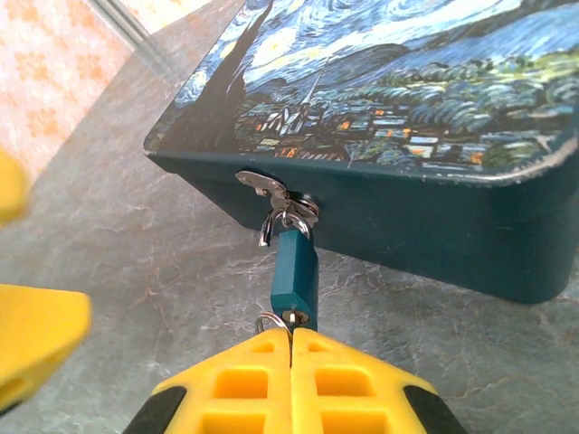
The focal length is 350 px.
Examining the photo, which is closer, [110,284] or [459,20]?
[459,20]

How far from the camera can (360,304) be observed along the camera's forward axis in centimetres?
15.0

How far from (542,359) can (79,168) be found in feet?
1.693

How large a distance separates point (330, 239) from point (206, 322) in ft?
0.291

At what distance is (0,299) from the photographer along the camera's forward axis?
118mm

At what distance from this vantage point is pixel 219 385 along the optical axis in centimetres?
6.8

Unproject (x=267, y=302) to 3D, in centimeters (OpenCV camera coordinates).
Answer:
(-1.3, 4.4, 17.7)

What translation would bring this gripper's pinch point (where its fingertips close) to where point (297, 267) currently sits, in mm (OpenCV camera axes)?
(1, -20, 11)

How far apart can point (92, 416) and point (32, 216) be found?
0.365 meters

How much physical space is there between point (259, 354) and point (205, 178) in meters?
0.095

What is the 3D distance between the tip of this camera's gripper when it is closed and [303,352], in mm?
17

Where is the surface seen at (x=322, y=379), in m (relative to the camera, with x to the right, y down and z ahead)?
(0.006, 0.034, 0.071)

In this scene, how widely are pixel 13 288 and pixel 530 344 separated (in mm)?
173

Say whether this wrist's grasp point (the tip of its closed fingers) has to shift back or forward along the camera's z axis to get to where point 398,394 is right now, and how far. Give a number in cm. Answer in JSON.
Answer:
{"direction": "back", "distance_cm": 3.2}

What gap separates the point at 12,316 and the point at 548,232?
159 mm

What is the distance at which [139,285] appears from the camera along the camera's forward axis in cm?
24.4

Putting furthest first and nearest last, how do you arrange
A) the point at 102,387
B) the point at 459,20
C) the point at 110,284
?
the point at 110,284
the point at 102,387
the point at 459,20

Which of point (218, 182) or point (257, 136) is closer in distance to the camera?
point (257, 136)

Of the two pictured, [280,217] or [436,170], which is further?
[280,217]

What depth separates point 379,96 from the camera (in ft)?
0.319

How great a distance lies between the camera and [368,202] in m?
0.101

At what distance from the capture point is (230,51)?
0.581 feet

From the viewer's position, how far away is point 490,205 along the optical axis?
0.245 ft

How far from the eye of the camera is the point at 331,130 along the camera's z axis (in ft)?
0.331

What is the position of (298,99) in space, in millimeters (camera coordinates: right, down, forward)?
(2, -38, 119)

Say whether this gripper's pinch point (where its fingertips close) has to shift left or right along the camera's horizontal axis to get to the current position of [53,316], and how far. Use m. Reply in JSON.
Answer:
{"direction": "left", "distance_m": 0.081}

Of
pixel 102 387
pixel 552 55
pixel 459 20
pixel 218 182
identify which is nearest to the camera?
pixel 552 55
